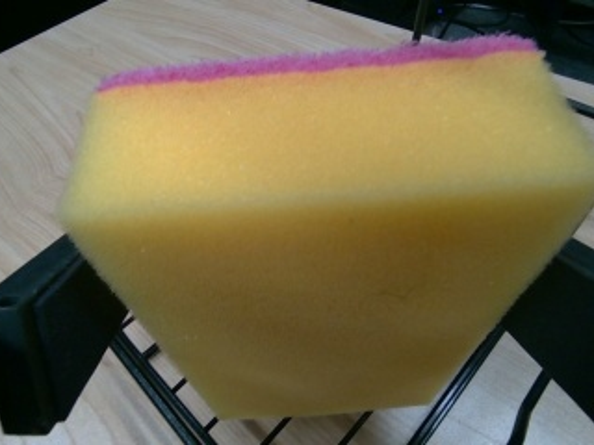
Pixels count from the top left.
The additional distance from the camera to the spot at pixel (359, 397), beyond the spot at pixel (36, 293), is 3.8 cm.
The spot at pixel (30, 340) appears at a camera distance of 6.2 cm.
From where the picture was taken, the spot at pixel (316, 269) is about 5.3 cm away.
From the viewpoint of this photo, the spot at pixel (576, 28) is 154.5 cm away.
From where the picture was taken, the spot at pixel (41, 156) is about 27.4 cm away.
